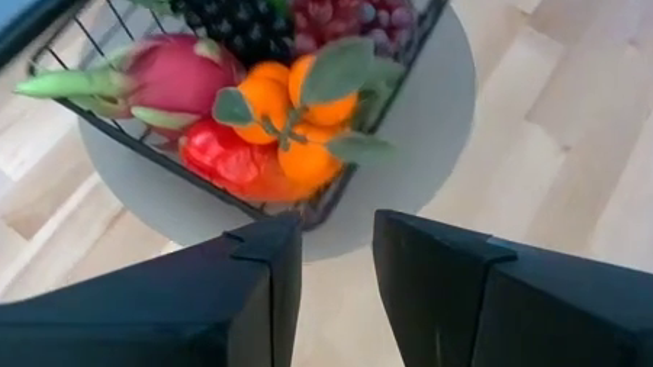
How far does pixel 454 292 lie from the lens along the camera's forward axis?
71mm

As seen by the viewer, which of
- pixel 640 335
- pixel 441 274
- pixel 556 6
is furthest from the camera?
pixel 556 6

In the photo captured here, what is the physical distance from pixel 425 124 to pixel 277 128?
0.634 feet

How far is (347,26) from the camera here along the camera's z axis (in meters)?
0.314

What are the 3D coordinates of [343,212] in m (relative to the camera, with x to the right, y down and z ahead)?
(0.013, 0.024, 0.395)

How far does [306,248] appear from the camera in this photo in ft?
1.249

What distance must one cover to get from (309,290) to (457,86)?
0.238 meters

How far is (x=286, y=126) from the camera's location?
280 millimetres

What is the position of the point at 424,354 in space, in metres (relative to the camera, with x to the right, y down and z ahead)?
(0.017, 0.029, 0.084)

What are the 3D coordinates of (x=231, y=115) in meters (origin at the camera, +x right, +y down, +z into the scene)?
(-0.056, -0.040, 0.272)

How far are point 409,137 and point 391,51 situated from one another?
0.260ft

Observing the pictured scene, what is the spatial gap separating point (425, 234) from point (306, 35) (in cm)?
26.7

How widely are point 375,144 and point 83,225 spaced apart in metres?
0.252

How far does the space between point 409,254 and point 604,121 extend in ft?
1.464

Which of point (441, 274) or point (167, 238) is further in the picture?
point (167, 238)

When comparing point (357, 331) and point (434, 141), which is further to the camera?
point (434, 141)

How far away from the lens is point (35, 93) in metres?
0.253

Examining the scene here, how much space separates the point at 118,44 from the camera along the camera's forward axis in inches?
16.82

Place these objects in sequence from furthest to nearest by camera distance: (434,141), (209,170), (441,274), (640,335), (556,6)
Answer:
1. (556,6)
2. (434,141)
3. (209,170)
4. (441,274)
5. (640,335)

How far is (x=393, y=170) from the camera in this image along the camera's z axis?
41.3 cm

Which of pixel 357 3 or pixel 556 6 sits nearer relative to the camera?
pixel 357 3

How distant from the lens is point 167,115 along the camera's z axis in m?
0.301

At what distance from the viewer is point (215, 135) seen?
30.3cm
